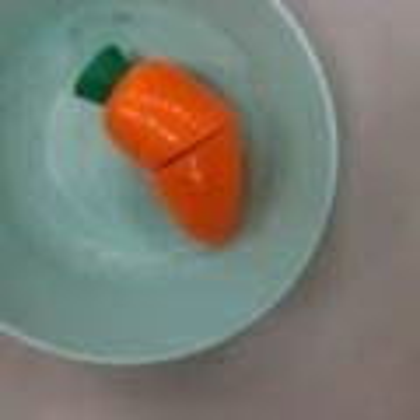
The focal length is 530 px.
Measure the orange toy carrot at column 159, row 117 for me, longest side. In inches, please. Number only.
2.8

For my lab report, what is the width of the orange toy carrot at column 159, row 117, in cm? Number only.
3.3

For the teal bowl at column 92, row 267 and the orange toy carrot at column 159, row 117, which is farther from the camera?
teal bowl

